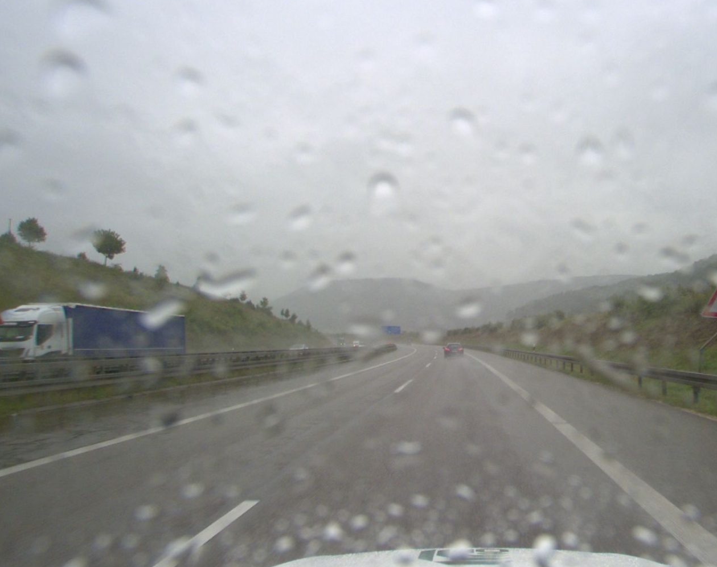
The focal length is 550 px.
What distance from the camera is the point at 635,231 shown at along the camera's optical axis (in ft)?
40.8

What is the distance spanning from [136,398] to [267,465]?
1356cm

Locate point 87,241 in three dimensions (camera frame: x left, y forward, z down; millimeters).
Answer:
(6356, 14887, -902)

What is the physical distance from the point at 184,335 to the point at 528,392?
122ft

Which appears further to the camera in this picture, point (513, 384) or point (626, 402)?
point (513, 384)

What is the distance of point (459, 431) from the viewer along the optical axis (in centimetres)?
907

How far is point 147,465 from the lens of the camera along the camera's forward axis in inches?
294

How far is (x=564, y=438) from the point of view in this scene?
8021mm

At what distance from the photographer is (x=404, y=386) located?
762 inches

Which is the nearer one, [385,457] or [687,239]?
[385,457]

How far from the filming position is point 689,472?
556cm

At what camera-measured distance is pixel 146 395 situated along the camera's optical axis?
19295mm

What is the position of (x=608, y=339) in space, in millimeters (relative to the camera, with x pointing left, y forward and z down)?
(-18101, 37379, 3951)

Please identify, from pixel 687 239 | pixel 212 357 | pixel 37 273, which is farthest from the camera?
pixel 212 357

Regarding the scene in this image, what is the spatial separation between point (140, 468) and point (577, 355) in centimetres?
3788

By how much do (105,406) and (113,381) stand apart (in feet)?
2.97

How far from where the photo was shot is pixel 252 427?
10.7 meters

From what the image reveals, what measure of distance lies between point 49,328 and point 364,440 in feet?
30.9

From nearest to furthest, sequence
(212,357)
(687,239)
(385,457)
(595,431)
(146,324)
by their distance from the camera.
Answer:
1. (385,457)
2. (595,431)
3. (687,239)
4. (212,357)
5. (146,324)

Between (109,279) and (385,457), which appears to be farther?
(109,279)

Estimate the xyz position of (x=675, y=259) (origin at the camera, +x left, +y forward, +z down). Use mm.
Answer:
(-7524, 12157, -600)

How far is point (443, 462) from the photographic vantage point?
6696mm

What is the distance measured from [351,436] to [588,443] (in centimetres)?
383
